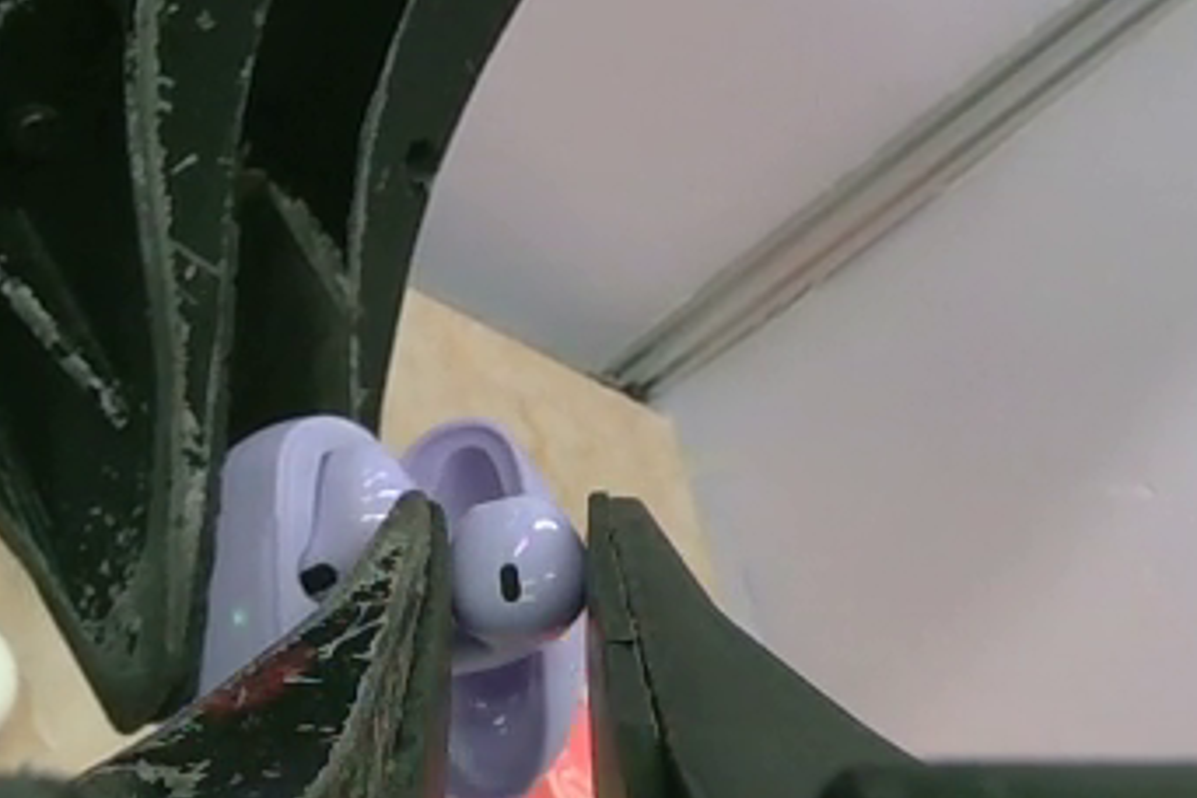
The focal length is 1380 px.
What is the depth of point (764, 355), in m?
0.943
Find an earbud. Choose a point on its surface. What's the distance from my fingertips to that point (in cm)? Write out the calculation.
Where the fingertips would meet: pixel (535, 530), depth ~ 14.9 cm
Earbud: pixel (519, 558), depth ~ 14.1 cm
Ahead = object depth - fingertip depth = 14.1 - 14.9 = -0.8 cm
Right of the fingertips ~ -0.1 cm
Down from the fingertips ~ 0.2 cm
Distance = sqrt(ahead**2 + right**2 + down**2) = sqrt((-0.8)**2 + (-0.1)**2 + 0.2**2) = 0.8 cm
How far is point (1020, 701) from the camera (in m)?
0.719
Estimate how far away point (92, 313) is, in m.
0.177
